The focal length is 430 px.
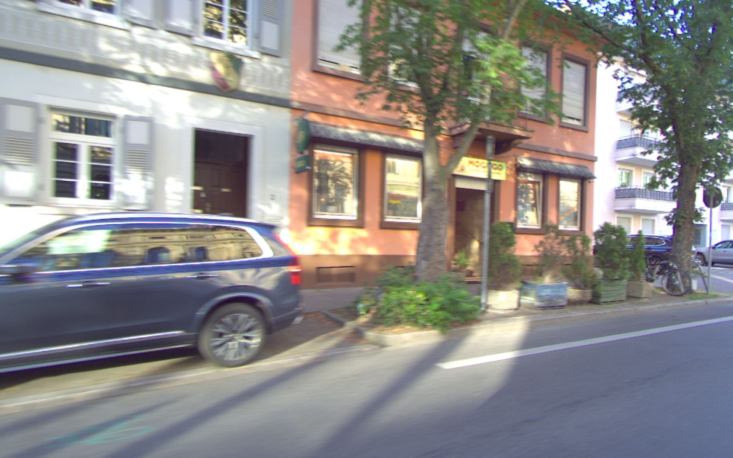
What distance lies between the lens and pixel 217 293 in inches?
197

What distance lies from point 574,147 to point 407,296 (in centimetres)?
1107

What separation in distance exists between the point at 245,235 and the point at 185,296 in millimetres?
1097

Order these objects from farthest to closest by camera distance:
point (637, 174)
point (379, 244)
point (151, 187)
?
point (637, 174) → point (379, 244) → point (151, 187)

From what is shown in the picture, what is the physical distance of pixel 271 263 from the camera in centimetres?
555

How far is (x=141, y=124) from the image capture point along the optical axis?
27.7 ft

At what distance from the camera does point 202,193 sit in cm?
1105

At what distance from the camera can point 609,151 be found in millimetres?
23616

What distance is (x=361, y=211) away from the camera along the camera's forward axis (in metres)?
10.8

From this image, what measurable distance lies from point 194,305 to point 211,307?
0.20 m

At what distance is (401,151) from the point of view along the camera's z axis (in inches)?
442

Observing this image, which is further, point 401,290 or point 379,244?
point 379,244

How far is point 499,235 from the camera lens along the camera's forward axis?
27.2 ft

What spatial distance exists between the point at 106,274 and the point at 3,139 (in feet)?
16.7

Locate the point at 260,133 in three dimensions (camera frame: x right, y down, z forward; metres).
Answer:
(-2.40, -2.06, 9.69)

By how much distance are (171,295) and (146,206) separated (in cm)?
440

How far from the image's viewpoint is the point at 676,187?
12034mm

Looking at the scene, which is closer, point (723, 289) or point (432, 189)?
point (432, 189)

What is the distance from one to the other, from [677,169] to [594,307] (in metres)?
5.76

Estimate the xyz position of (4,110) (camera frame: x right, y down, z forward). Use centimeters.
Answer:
(-624, -197, 751)

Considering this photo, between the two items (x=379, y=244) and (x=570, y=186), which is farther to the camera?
(x=570, y=186)

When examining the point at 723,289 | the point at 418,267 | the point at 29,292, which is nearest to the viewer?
the point at 29,292

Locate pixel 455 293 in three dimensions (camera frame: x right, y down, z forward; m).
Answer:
(1.46, 1.02, 6.98)
